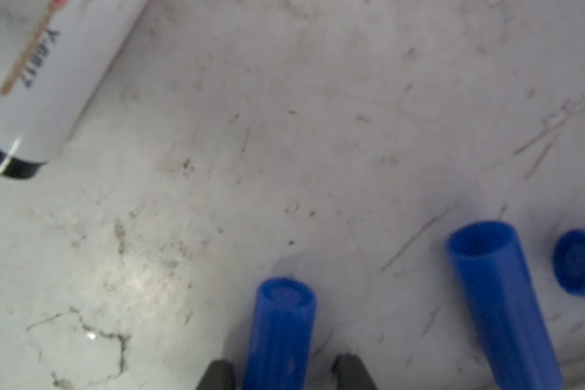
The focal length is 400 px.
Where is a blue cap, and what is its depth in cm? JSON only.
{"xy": [278, 343], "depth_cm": 8.5}
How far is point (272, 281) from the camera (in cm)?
9.3
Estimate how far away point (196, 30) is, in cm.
8.4
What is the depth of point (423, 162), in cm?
8.7
